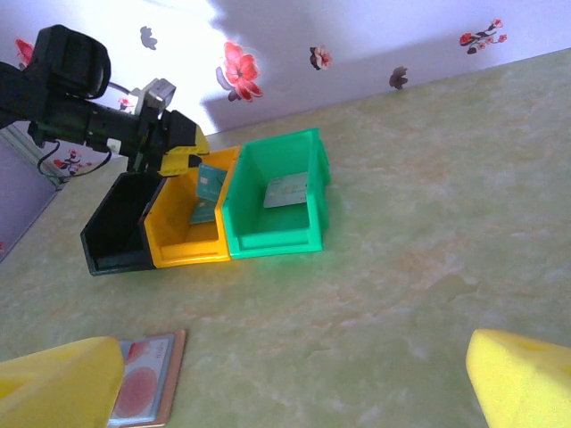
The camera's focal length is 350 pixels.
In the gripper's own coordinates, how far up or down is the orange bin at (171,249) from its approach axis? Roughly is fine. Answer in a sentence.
It's 7 in down in the gripper's frame.
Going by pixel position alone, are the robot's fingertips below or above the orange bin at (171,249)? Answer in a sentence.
In the image, the robot's fingertips are below the orange bin at (171,249).
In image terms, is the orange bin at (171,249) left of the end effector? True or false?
true
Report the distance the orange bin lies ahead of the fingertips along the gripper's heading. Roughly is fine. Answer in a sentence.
I'd say 13 in.
